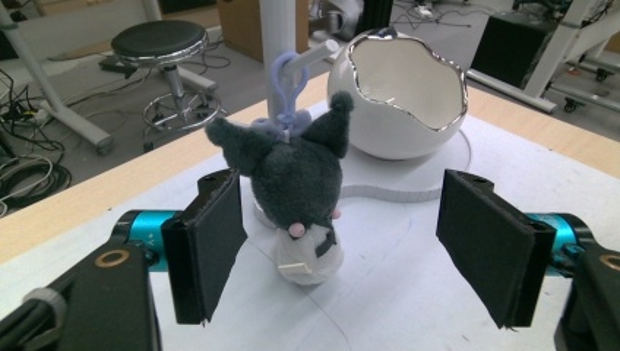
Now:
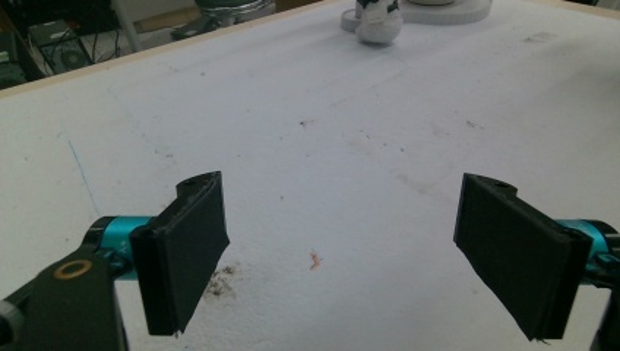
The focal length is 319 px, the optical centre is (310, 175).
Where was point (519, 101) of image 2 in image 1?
out of view
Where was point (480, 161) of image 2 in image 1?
out of view
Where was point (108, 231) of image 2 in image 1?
on the gripper
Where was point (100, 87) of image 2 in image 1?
out of view
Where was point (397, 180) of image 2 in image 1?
out of view
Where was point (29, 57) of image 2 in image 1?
out of view
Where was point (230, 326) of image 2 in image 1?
out of view
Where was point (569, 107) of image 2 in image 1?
out of view
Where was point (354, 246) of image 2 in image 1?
out of view
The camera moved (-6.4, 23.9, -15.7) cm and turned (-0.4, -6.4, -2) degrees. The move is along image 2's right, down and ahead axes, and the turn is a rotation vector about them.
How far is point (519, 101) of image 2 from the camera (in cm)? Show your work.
Match in image 1: out of view, so can't triangulate
Depth by eye ≈ 29.9 cm
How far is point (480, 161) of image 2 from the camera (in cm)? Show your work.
Match in image 1: out of view, so can't triangulate
Depth by eye ≈ 24.1 cm
